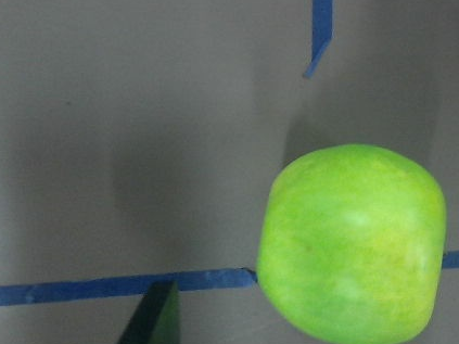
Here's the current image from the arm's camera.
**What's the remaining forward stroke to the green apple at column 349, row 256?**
The green apple at column 349, row 256: 2.3 cm.

